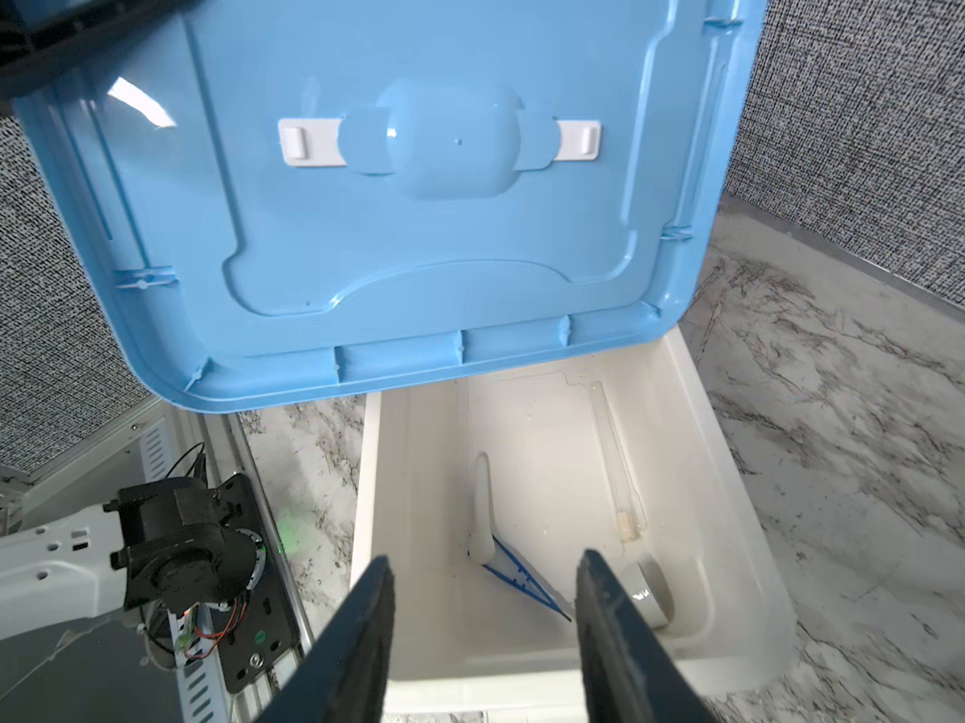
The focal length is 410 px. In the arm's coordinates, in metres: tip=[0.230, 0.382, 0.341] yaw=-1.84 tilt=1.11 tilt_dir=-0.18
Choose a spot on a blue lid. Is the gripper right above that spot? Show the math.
Blue lid: at (479, 250)
Where the gripper would land: (543, 641)
Gap right in the image ≈ 0.000 m
Gap up in the image ≈ 0.133 m
Image right, in the arm's axes = (cos(yaw), sin(yaw)) = (cos(-1.84), sin(-1.84)) = (-0.266, -0.964)
Image up, in the arm's axes = (-sin(yaw), cos(yaw)) = (0.964, -0.266)
Move = gap right × image right + gap up × image up = 0.000 × (-0.266, -0.964) + 0.133 × (0.964, -0.266) = (0.128, -0.035) m
Goal = tip + move = (0.230, 0.382) + (0.128, -0.035) = (0.358, 0.347) m
Length of the move = √(0.128² + (-0.035)²) = 0.133 m
Lined up (within 0.02 m)? 0.133 ≥ 0.02, so no
